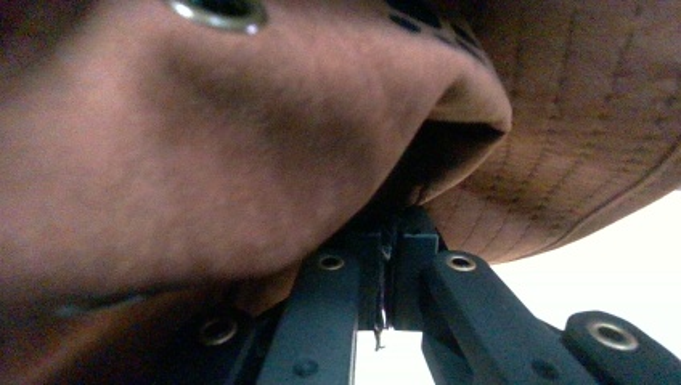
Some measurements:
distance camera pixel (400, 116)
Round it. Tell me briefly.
Estimated at 0.07 meters.
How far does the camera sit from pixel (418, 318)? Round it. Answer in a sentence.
Its depth is about 0.09 meters.
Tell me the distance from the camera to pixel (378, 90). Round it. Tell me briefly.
Approximately 0.07 meters.
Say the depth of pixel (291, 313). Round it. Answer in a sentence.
It's 0.06 meters away.
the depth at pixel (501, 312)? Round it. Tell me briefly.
Somewhere near 0.06 meters.
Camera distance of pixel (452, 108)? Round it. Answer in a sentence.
It's roughly 0.08 meters from the lens.
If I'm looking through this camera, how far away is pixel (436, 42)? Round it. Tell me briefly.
Roughly 0.07 meters from the viewpoint.
